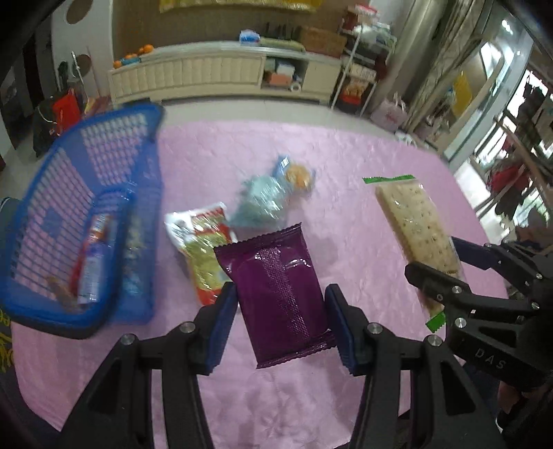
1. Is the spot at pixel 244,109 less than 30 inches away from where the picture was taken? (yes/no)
No.
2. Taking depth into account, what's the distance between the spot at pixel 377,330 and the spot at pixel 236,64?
61.4 inches.
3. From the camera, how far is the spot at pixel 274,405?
6.6 inches.
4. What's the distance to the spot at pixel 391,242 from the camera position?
12.1 inches.
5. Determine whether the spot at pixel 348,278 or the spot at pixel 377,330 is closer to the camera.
The spot at pixel 377,330.
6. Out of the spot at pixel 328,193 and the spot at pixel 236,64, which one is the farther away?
The spot at pixel 236,64.
